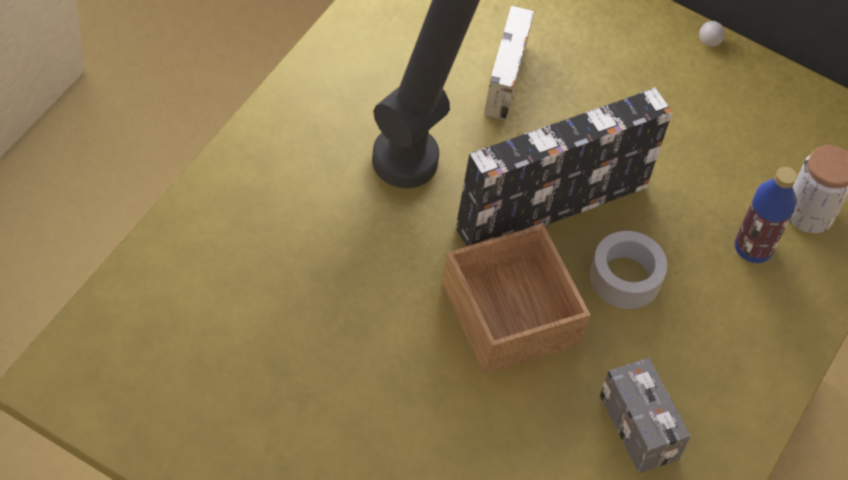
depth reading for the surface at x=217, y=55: 12.8 ft
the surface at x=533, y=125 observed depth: 9.1 ft
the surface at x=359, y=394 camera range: 8.1 ft
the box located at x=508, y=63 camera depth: 8.9 ft
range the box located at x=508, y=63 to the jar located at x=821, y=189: 1.7 ft
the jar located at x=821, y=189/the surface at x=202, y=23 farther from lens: The surface at x=202, y=23
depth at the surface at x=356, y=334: 8.2 ft
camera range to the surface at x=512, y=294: 8.4 ft
